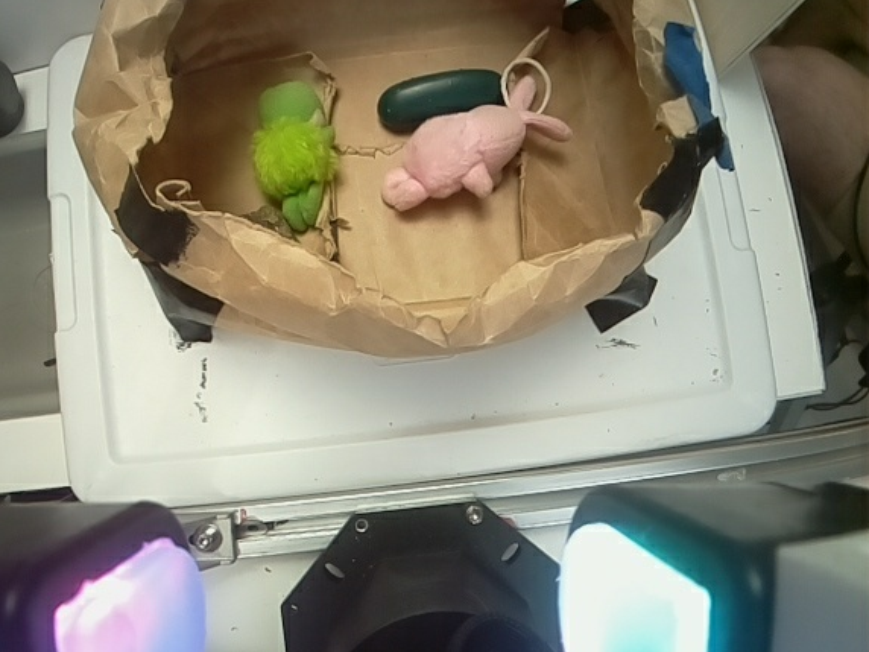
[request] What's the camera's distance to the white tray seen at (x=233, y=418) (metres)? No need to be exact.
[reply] Relative to the camera, the white tray seen at (x=233, y=418) sits at a depth of 0.29 m.
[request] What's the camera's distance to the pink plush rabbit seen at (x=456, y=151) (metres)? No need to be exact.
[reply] Relative to the camera, the pink plush rabbit seen at (x=456, y=151) sits at a depth of 0.25 m.
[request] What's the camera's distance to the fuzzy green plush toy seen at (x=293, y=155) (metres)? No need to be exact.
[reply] Relative to the camera, the fuzzy green plush toy seen at (x=293, y=155) sits at a depth of 0.25 m.
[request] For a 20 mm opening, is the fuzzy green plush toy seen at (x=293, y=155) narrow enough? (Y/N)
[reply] N
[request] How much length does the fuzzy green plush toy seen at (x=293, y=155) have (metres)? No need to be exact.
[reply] The real-world length of the fuzzy green plush toy seen at (x=293, y=155) comes to approximately 0.08 m.
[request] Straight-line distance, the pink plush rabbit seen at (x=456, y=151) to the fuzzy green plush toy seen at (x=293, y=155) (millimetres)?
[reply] Straight-line distance, the pink plush rabbit seen at (x=456, y=151) to the fuzzy green plush toy seen at (x=293, y=155): 82 mm.
